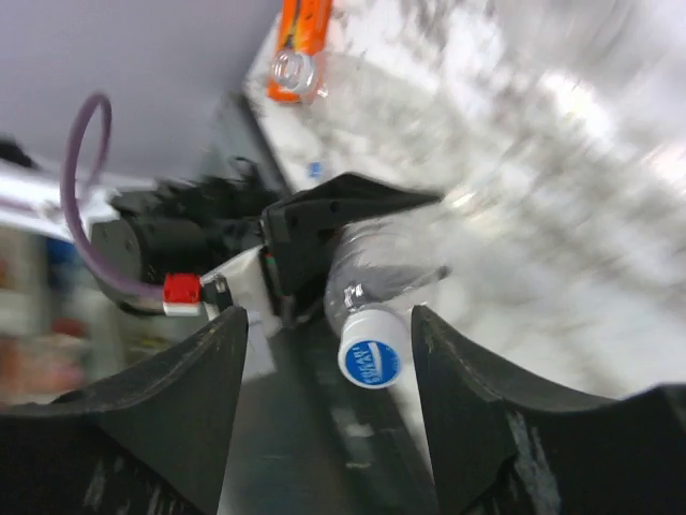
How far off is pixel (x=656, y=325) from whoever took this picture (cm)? 31.9cm.
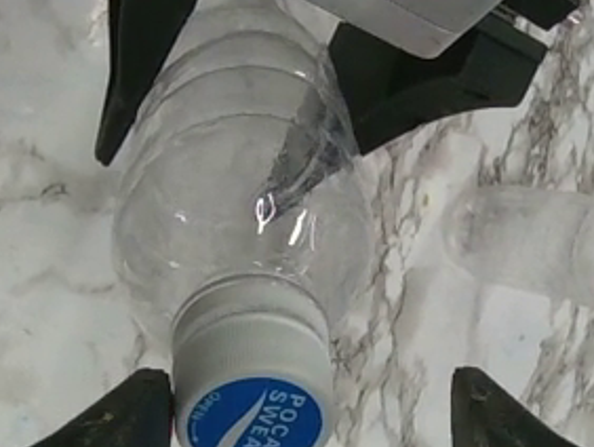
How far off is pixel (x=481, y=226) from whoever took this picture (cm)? 51.3cm.
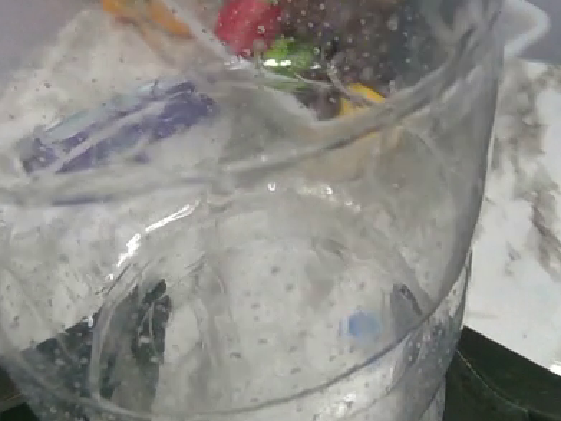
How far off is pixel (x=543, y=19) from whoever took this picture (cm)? 49.9cm.
